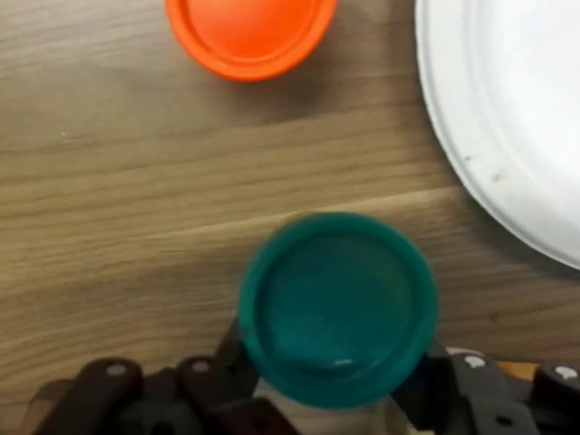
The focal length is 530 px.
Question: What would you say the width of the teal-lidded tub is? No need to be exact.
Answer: roughly 5cm

